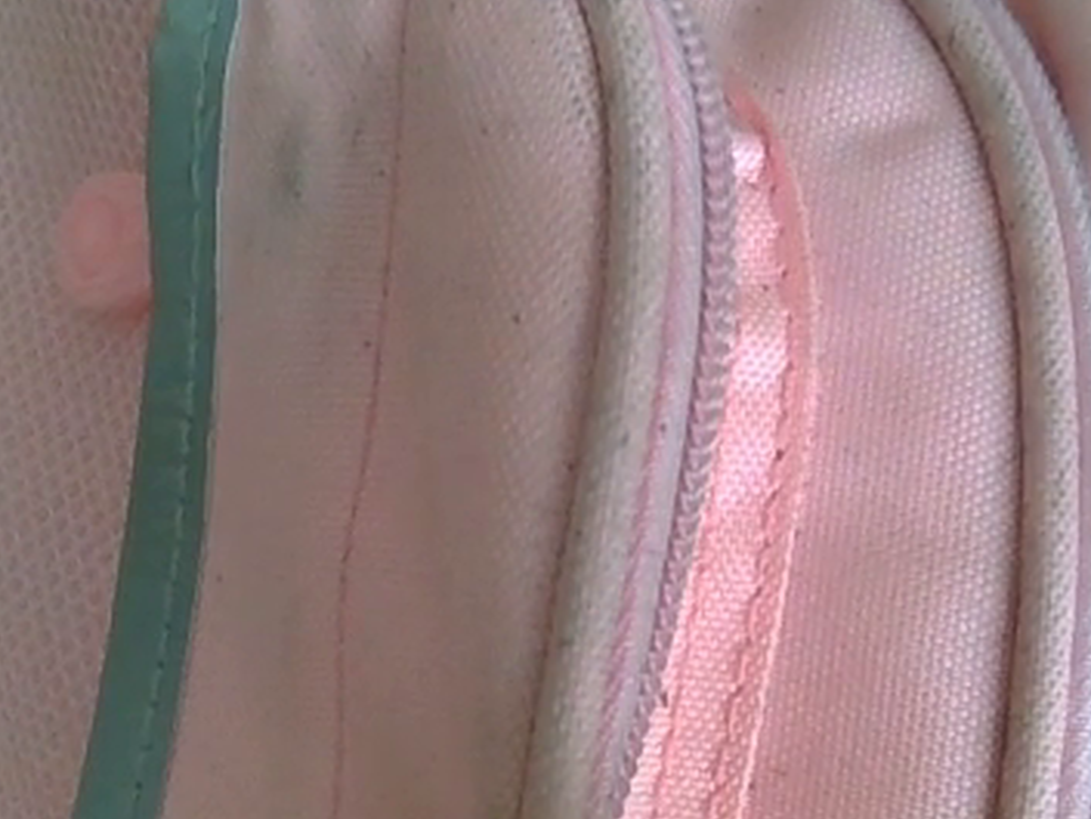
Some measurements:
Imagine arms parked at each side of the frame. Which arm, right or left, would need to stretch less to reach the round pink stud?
left
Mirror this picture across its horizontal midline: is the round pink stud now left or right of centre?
left
